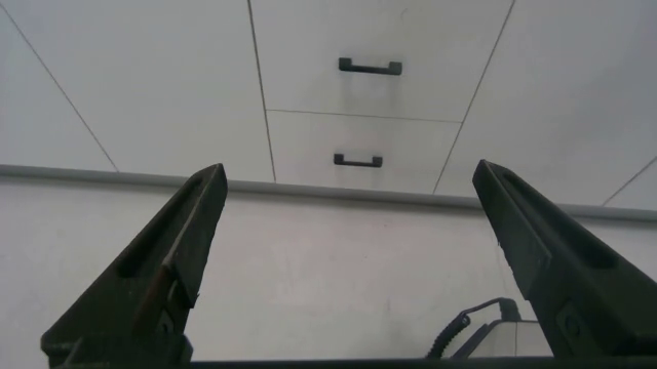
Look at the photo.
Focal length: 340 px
> Let me know the depth of the surface at (114, 221). Answer in a sentence.
It's about 75.6 centimetres away.
> The surface at (514, 21) is how far from the camera? Tell me briefly.
Looks like 44.0 centimetres.
> Depth reading at the surface at (255, 234)? Answer in a sentence.
I'd say 74.5 centimetres.
> Measure the surface at (464, 71) to the surface at (114, 221), straight line. Tell me briefly.
76.8 centimetres
> What's the range from the camera to the surface at (22, 335)? Tell me briefly.
59.8 centimetres, roughly.
> Ranking the surface at (166, 161) and the surface at (464, 71) by distance from the camera, which comes out farther? Tell me briefly.
the surface at (166, 161)
> What's the spatial distance between the surface at (22, 335) and the surface at (631, 214)? Answer in a sentence.
It's about 126.6 centimetres.
> What distance is the surface at (631, 214) from the camera at? Answer in a sentence.
Its depth is about 76.8 centimetres.
